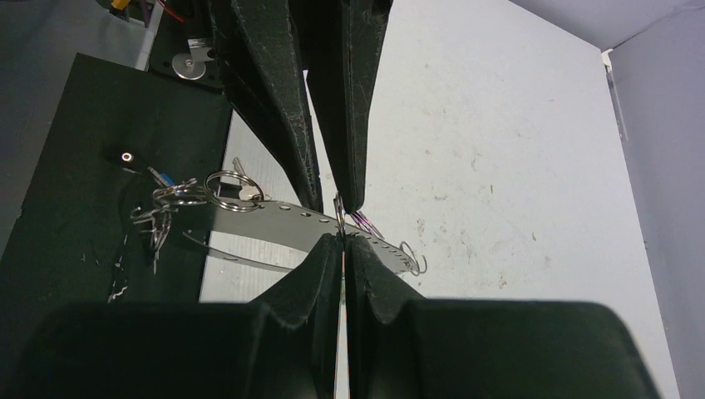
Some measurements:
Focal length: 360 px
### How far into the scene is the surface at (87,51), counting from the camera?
31.6 centimeters

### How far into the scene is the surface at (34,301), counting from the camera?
25.1 centimeters

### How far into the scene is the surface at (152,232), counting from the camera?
29.5 centimeters

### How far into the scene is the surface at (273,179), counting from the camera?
35.7 centimeters

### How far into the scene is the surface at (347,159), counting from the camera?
14.6 centimeters

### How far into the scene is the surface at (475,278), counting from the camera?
43.3 centimeters

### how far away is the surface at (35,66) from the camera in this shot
29.4 centimeters

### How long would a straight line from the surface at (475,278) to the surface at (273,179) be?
26.6 centimeters

